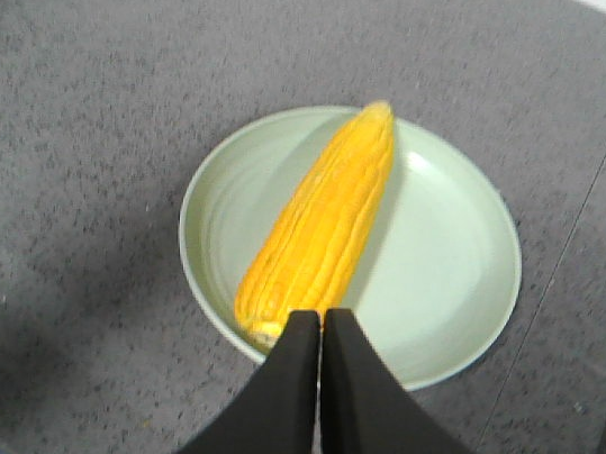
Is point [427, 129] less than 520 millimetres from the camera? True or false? True
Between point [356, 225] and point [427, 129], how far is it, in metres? 0.147 metres
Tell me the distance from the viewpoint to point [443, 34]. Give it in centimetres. 48.3 centimetres
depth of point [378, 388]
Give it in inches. 3.4 inches
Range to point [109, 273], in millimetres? 318 millimetres
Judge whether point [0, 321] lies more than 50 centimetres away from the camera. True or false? False
